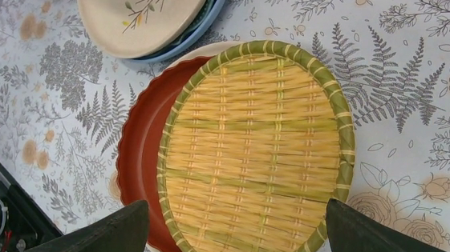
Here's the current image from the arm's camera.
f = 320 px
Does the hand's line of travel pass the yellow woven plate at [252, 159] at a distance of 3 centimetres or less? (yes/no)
No
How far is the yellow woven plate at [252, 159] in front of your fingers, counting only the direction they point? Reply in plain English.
The yellow woven plate at [252, 159] lies ahead of the gripper tips, along the gripper axis, by 7.4 centimetres.
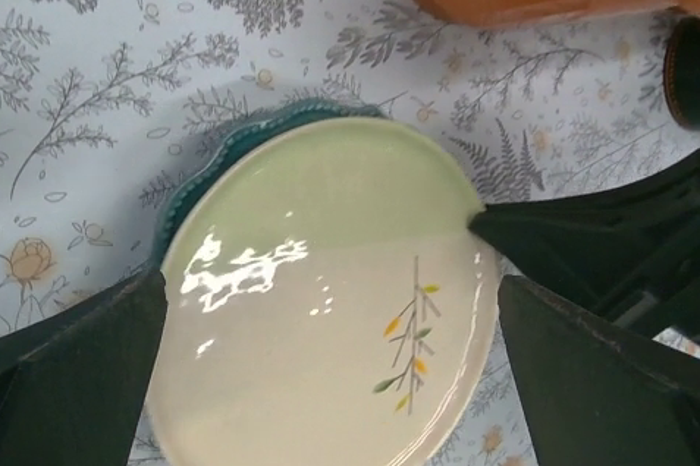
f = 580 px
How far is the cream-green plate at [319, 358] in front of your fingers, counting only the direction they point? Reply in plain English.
The cream-green plate at [319, 358] lies ahead of the gripper tips, along the gripper axis, by 4.9 centimetres.
